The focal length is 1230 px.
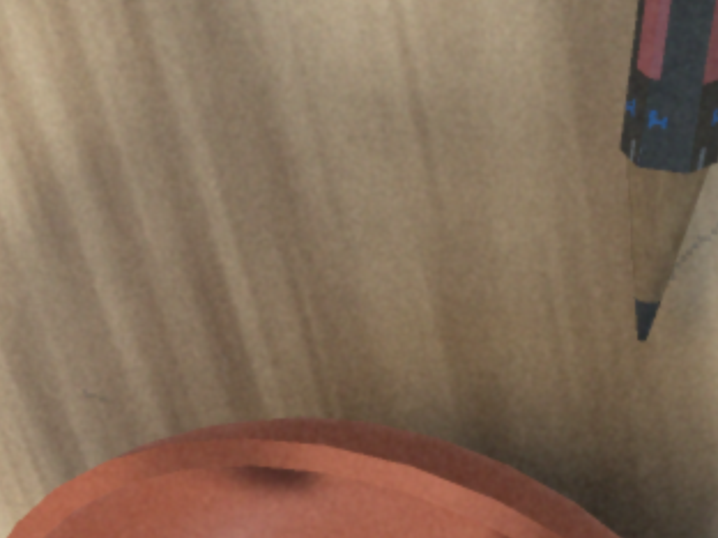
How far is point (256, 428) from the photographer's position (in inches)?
4.58

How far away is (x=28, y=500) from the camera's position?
0.17 metres

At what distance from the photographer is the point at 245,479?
0.14 meters

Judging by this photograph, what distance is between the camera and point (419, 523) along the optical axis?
143 mm

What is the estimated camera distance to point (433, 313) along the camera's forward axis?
5.31 inches

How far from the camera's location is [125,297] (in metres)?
0.15

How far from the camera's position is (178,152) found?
0.14 metres
